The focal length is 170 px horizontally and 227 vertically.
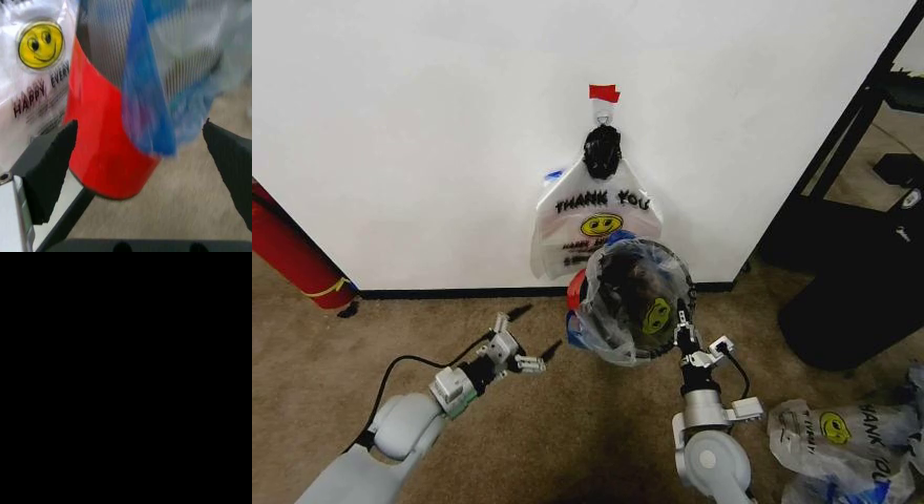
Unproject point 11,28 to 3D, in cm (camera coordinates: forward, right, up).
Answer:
(29.4, -19.9, 12.8)

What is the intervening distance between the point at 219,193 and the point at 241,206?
1.450 ft

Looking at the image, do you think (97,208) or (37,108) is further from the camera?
(97,208)

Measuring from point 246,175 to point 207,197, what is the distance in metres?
0.437

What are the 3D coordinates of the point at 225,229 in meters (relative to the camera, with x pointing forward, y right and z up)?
(0.407, 0.238, -0.187)

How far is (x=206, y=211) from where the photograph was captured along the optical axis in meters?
0.446

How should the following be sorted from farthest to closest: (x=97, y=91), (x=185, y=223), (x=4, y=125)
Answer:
1. (x=185, y=223)
2. (x=4, y=125)
3. (x=97, y=91)

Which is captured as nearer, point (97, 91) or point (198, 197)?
point (97, 91)

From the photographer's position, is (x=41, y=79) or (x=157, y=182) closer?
(x=41, y=79)

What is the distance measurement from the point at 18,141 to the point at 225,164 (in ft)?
1.054

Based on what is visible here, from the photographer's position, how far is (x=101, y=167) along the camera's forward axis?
240 millimetres

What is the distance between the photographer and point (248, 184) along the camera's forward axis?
0.088 metres

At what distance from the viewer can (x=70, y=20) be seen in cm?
38.3

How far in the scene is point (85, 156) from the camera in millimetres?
246

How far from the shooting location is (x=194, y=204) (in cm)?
46.5

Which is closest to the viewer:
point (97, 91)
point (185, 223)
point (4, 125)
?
point (97, 91)

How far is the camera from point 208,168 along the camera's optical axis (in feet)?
1.770

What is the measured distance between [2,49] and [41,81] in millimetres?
73

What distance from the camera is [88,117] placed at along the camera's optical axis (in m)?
0.216

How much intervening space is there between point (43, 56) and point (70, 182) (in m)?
0.263

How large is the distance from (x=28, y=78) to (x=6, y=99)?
0.050 m

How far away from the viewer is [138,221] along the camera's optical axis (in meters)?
0.448

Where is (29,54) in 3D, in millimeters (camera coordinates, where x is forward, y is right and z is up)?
(316, -181, 101)
